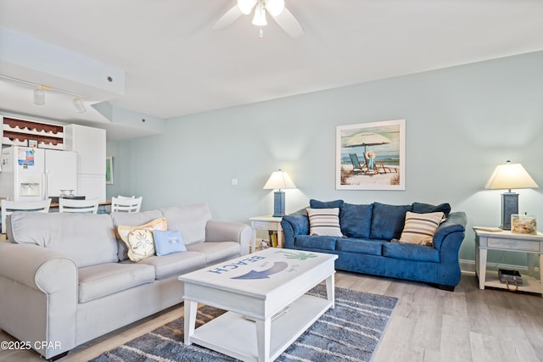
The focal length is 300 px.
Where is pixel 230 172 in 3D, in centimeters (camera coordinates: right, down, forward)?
(-76, -16, 548)

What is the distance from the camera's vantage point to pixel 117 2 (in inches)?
92.1

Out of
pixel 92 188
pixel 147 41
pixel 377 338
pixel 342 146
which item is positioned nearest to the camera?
pixel 377 338

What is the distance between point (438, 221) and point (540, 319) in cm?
115

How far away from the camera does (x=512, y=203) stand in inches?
123

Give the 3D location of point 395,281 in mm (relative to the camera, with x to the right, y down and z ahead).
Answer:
(1362, 1106, 3248)

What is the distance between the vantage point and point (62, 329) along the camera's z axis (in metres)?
1.75

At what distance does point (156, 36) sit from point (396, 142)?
3.13m

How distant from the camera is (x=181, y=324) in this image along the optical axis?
7.29ft

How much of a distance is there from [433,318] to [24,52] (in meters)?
4.43

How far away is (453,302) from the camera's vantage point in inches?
105

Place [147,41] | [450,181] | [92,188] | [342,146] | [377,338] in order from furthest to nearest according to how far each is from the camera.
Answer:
[92,188] → [342,146] → [450,181] → [147,41] → [377,338]

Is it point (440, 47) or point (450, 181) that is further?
point (450, 181)

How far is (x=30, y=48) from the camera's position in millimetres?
2963

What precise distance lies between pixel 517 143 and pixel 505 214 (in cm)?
85

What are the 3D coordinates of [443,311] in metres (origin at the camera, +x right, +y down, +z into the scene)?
(1.43, 1.09, 2.46)

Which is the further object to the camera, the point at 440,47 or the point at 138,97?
the point at 138,97

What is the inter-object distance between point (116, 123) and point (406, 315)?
216 inches

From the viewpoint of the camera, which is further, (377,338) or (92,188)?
(92,188)

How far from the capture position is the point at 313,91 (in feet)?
15.1

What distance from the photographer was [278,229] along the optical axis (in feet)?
13.5

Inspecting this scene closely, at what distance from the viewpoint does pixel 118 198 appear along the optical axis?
418 cm

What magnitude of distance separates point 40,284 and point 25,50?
2.53 m
